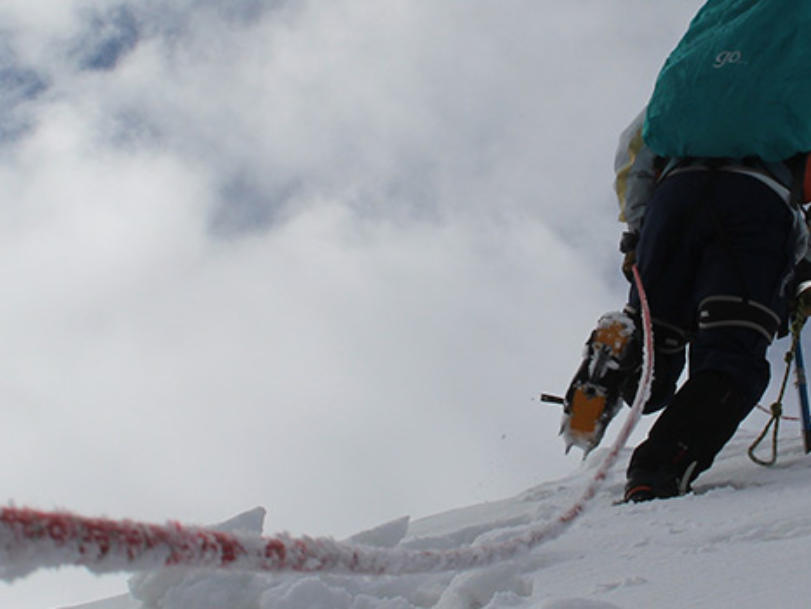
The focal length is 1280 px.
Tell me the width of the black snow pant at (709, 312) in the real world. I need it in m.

0.41

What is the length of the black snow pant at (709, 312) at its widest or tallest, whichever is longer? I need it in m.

0.88

